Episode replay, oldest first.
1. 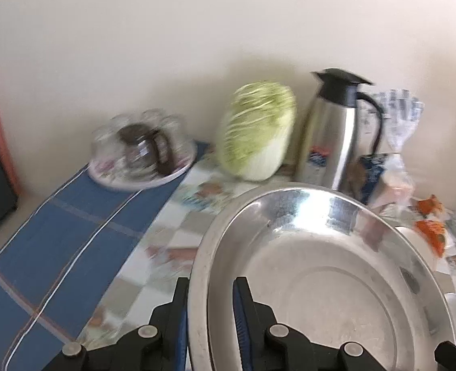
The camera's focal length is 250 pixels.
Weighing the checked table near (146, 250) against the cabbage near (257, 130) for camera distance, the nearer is the checked table.
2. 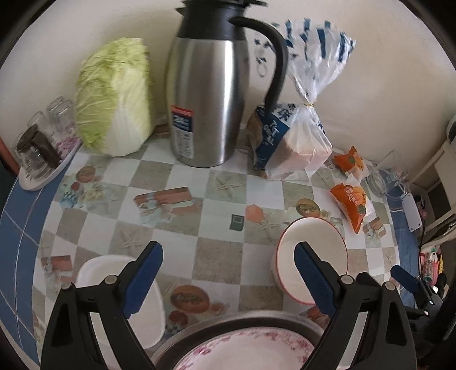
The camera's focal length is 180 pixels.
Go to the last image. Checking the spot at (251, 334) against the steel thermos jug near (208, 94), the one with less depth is the spot at (251, 334).
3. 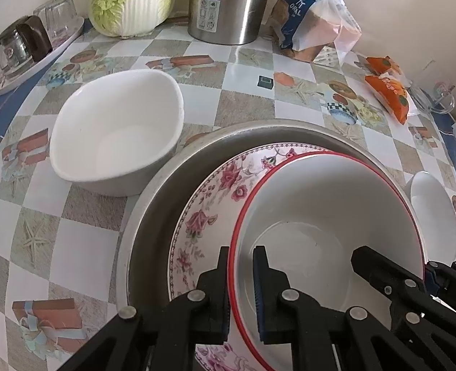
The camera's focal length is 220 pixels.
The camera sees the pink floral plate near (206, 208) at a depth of 14.1 cm.
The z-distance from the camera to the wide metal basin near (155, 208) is 12.7 cm.
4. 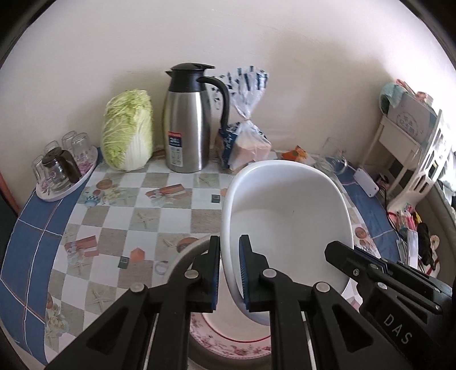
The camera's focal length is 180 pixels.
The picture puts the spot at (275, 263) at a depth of 15.2 cm.
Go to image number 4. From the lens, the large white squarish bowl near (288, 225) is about 15.6 cm away.
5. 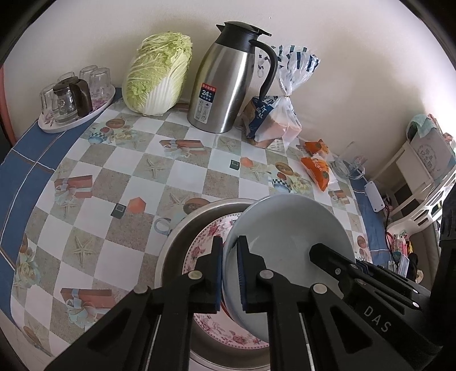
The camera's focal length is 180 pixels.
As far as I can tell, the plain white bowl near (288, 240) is 15.0 cm from the camera.
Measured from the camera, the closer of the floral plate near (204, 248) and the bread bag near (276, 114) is the floral plate.
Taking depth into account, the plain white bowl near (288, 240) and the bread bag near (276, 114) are 30.9 cm apart.
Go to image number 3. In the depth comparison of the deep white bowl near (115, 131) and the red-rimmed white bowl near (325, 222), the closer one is the red-rimmed white bowl.
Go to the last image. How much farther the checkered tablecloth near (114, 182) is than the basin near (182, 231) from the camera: 5.9 cm.
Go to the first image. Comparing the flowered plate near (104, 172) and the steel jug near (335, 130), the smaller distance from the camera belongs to the steel jug.
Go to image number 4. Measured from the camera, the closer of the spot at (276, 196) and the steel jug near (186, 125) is the spot at (276, 196).
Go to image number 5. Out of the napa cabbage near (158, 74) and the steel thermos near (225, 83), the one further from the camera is the steel thermos.
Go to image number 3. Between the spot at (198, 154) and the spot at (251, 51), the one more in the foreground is the spot at (198, 154).
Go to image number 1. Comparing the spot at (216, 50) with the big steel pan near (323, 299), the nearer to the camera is the big steel pan near (323, 299).
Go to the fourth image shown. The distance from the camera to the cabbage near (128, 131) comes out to 33.3 cm.
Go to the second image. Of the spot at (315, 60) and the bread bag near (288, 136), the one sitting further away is the bread bag near (288, 136).
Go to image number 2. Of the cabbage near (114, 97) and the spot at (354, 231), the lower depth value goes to the cabbage near (114, 97).
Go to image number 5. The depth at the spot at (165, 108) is 36.3 cm.
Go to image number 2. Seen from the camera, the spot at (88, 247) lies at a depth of 20.5 cm.
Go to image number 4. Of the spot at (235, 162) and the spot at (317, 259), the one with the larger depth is the spot at (235, 162).
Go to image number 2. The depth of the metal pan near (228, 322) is 14.4 cm.
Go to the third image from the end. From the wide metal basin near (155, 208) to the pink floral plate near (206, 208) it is 3.3 cm.
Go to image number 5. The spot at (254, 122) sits 38.6 cm from the camera.
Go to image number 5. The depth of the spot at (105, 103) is 34.5 cm.
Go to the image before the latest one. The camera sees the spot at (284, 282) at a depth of 7.0 cm.
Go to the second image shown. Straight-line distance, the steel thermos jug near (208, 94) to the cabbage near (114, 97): 12.9 cm.
